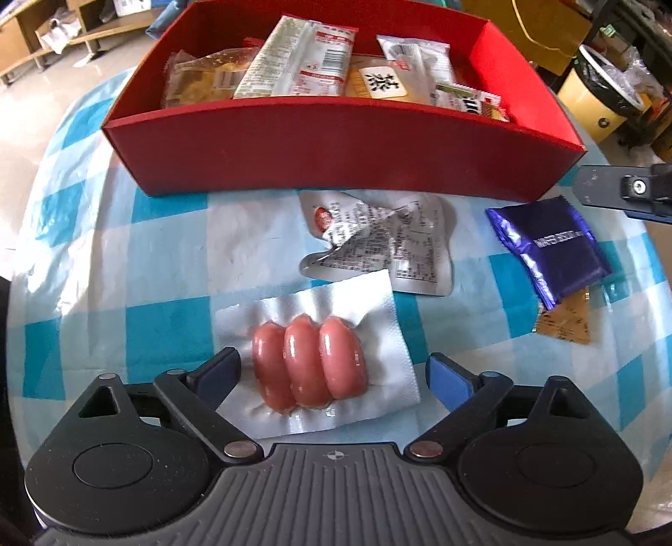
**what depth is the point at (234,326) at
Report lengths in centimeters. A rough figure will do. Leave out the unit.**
15

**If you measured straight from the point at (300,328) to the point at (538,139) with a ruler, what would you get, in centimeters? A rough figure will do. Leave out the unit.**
17

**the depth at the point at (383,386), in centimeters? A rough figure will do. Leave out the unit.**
14

